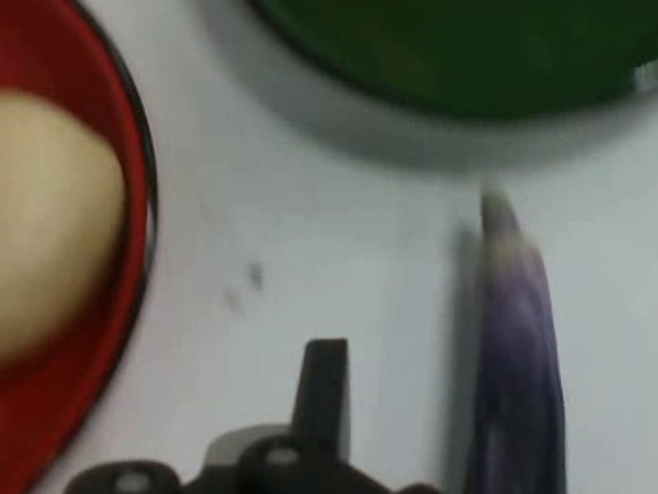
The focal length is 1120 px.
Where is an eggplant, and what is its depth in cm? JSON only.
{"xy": [513, 493], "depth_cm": 34.8}
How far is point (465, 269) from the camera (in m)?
0.401
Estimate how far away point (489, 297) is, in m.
0.372
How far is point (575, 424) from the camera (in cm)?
38.4
